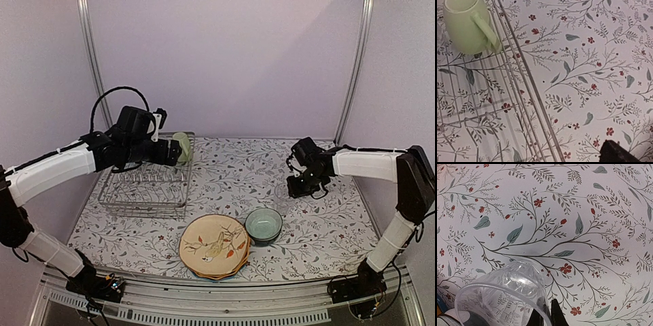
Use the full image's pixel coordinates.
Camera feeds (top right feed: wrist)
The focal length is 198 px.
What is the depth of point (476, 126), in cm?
31.9
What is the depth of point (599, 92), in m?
0.36
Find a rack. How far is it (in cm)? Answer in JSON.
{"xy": [524, 109], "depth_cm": 33.8}
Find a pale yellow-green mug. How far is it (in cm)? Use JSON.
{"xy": [469, 18], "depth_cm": 28.4}
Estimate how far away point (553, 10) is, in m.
0.46
